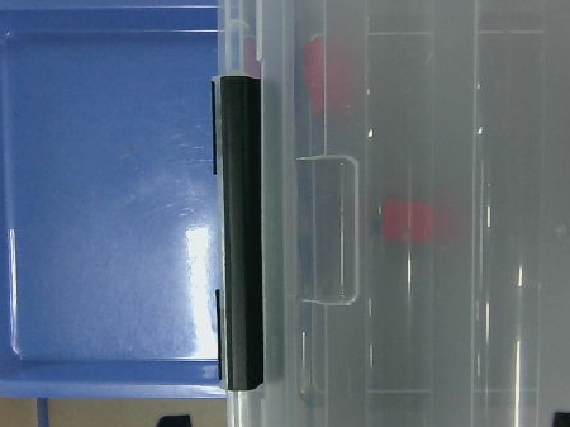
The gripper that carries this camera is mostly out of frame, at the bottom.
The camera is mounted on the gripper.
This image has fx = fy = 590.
Query: What is the separation between the fingertips and the lid at column 91, row 266?
[A] 0.163 metres
[B] 0.259 metres
[C] 0.413 metres
[D] 0.102 metres
Result: C
